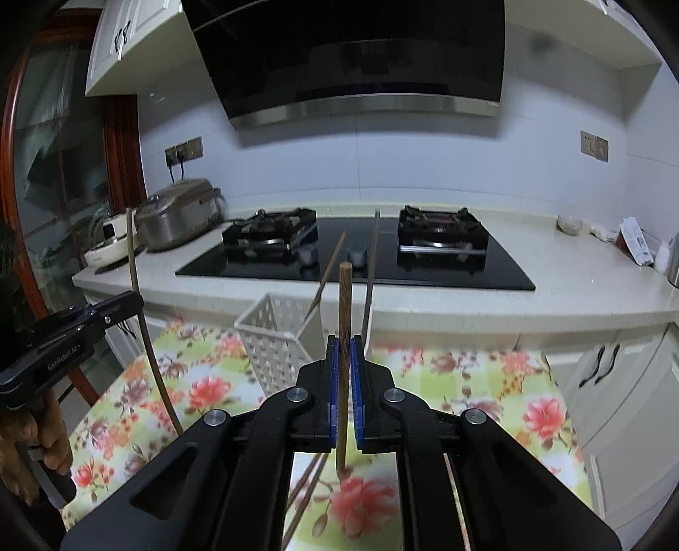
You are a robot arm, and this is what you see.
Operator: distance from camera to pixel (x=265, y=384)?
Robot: 13 inches.
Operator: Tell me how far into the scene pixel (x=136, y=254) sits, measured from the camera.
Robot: 32 inches.
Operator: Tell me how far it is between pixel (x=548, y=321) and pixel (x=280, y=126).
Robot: 39 inches.
